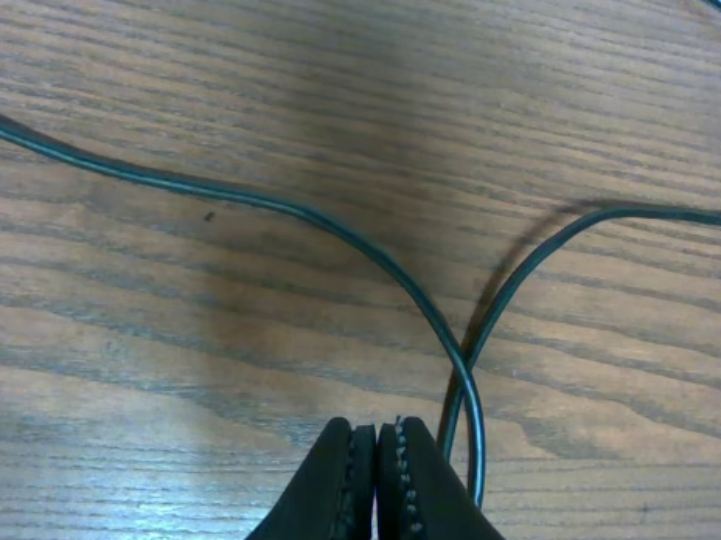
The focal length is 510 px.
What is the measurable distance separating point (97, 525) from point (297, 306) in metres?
0.084

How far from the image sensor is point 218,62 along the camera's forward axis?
0.559 feet

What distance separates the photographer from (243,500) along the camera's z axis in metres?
0.152

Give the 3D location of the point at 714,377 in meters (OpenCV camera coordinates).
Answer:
(0.136, 0.042, 0.189)

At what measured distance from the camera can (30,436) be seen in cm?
14.4

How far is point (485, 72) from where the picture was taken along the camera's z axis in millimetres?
189

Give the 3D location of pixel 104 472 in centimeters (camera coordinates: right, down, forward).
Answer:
(-7.3, 5.8, 14.7)

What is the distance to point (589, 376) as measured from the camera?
17.9 cm

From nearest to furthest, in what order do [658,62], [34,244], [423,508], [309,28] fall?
[423,508] → [34,244] → [309,28] → [658,62]

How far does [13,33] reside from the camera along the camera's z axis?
0.160 meters

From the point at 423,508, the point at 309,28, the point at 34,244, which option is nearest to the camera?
the point at 423,508

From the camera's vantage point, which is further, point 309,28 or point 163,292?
point 309,28

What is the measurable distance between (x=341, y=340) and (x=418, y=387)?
0.030 m

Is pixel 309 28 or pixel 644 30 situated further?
pixel 644 30

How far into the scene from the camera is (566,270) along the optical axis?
0.602 feet

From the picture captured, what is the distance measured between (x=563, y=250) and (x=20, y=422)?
183 millimetres

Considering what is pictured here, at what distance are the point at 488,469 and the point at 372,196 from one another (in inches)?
3.95

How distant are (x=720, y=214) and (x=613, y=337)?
0.074 meters

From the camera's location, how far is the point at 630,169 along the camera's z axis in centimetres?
19.5

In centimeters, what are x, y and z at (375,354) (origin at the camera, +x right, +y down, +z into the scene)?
(0.5, 2.8, 16.6)

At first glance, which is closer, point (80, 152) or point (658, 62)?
point (80, 152)

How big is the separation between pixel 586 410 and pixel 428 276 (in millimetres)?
75

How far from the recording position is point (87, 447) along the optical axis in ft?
0.481
